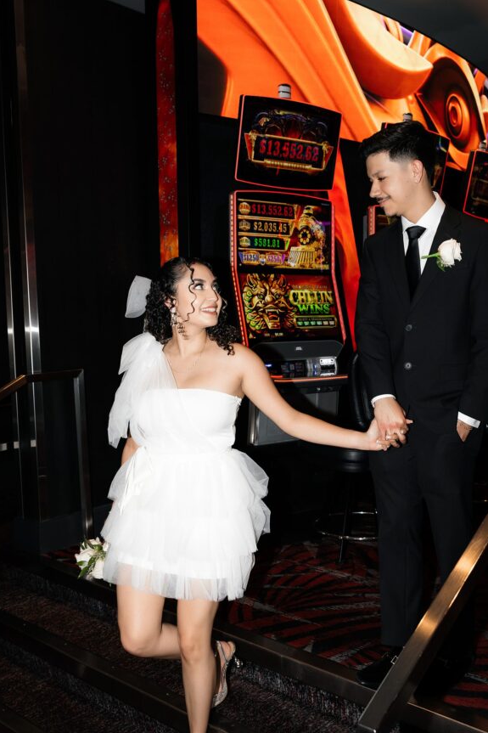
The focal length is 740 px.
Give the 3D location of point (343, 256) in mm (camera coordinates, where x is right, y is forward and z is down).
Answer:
(729, 5434, -809)

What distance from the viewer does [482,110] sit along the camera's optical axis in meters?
7.16

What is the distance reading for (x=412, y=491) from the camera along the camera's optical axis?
2303 mm

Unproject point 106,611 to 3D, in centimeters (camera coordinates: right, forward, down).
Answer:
(-62, 332, 111)

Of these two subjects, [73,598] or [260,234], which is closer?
[73,598]

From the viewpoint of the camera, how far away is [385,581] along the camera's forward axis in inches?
92.5

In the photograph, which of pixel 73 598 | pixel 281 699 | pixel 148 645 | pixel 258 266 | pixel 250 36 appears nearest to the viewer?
pixel 148 645

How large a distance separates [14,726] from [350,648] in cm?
124

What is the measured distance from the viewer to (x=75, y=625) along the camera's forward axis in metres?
3.30

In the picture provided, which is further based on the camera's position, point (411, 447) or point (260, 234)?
point (260, 234)

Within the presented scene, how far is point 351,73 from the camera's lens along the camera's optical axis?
18.7ft

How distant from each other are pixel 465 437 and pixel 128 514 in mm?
1024

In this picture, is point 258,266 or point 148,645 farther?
point 258,266

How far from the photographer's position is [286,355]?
4056mm

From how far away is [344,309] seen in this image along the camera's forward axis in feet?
16.8

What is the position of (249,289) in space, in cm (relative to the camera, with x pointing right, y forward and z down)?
(3, 411, -43)

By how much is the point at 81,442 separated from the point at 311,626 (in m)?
1.64

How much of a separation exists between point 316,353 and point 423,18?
3762 millimetres

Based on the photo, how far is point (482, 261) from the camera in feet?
7.13

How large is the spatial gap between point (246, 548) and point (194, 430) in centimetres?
38

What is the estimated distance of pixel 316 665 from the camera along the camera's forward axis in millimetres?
2501

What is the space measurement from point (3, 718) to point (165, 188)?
2.77m

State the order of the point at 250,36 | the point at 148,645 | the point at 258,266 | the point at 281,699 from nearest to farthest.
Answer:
the point at 148,645, the point at 281,699, the point at 258,266, the point at 250,36
